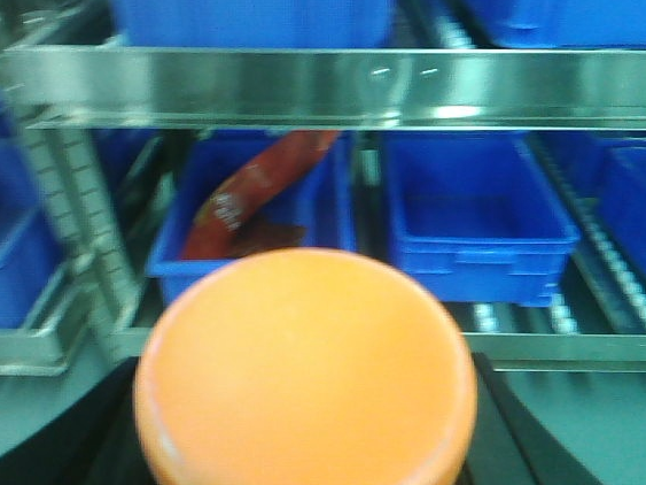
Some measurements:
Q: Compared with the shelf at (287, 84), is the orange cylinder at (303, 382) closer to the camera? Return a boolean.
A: True
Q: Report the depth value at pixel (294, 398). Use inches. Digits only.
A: 3.1
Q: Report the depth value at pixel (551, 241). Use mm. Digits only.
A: 1050
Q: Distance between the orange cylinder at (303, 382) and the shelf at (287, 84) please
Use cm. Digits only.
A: 62.2
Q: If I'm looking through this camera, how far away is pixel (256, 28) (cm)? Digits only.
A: 63.6
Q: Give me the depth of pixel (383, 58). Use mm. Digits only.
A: 656
